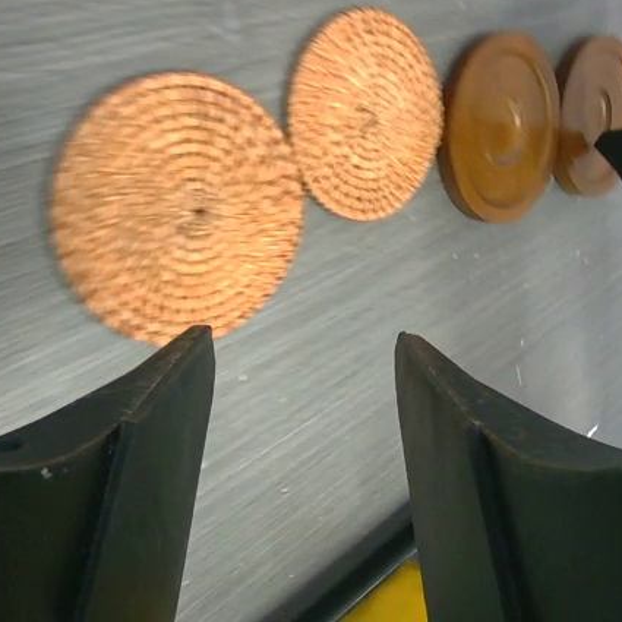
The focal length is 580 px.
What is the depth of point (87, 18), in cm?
19.4
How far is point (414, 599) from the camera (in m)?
0.31
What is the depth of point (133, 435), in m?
0.08
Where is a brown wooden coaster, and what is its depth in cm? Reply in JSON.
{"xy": [504, 110], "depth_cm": 33.6}
